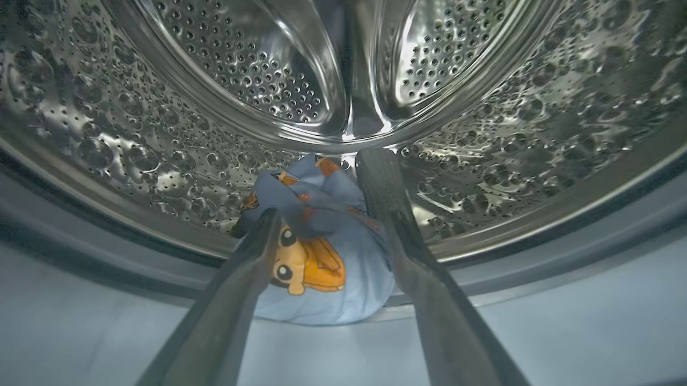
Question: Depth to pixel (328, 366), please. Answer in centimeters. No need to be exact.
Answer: The camera is 16 cm from pixel (328, 366).

